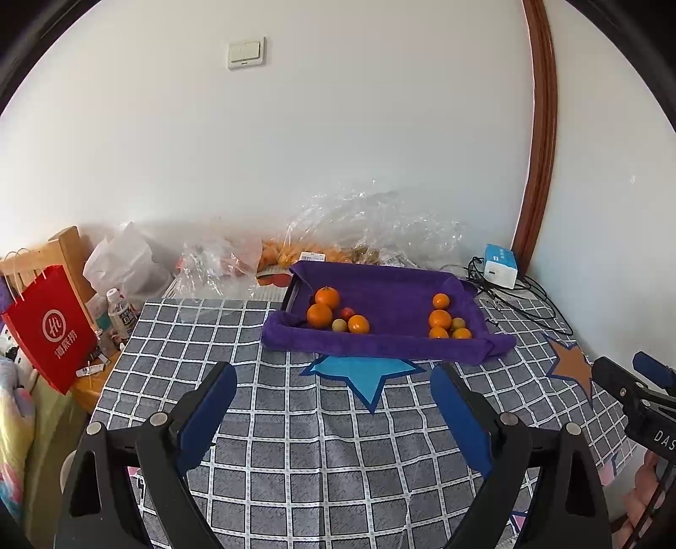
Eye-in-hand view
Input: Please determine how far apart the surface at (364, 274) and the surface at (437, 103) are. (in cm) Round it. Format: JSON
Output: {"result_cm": 47}
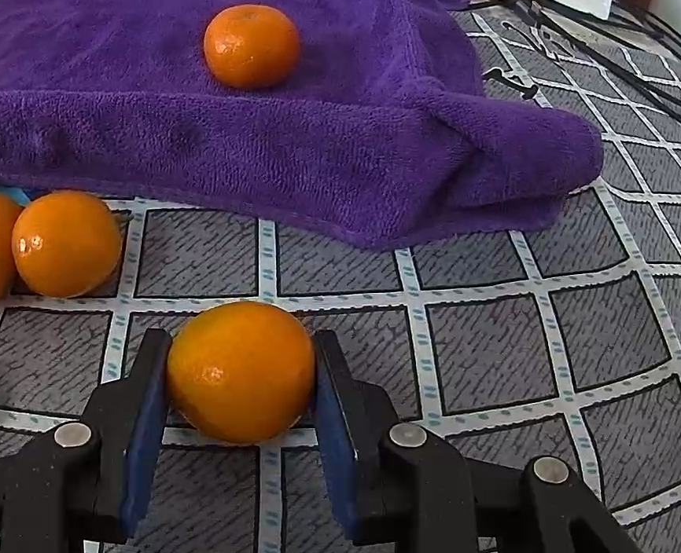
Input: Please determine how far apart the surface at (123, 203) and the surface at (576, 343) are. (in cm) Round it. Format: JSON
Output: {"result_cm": 15}
